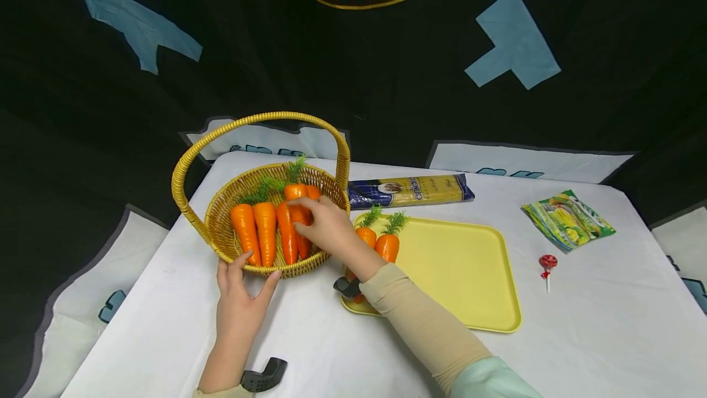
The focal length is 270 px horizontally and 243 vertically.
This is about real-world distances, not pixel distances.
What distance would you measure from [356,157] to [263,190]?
0.24 meters

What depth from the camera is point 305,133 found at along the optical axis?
2.018ft

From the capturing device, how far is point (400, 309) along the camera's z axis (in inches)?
13.65

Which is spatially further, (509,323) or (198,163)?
(198,163)

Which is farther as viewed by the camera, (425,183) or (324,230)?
(425,183)

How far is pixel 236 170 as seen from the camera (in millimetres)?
654

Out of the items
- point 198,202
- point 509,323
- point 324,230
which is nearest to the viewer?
point 324,230

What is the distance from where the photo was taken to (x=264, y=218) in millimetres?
507

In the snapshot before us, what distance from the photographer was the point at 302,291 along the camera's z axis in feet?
1.53

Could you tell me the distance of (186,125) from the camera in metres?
0.56

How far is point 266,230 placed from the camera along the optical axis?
1.632 ft

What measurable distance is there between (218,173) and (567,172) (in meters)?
0.83

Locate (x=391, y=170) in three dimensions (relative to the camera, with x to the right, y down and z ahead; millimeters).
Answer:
(75, -76, 665)

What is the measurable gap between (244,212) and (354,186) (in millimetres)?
232

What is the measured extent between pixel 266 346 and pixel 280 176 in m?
0.34

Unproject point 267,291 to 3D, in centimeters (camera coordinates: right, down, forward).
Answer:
(-13.6, 15.1, 39.1)

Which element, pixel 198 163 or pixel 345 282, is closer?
pixel 345 282

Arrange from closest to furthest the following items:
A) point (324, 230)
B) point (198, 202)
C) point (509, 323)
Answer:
point (324, 230) < point (509, 323) < point (198, 202)

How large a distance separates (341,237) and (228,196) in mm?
271

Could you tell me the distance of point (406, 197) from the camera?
1.907 ft

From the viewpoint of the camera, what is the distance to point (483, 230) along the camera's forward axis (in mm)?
552

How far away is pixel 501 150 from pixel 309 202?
0.47 metres

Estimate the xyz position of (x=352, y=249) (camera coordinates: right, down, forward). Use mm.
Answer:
(-12, 82, 386)
